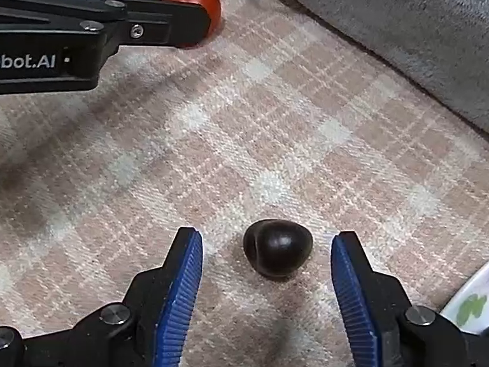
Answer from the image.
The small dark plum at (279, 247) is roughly 2.3cm across.
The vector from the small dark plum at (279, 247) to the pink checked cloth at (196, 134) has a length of 6.8cm.
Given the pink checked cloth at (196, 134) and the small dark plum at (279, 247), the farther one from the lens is the pink checked cloth.
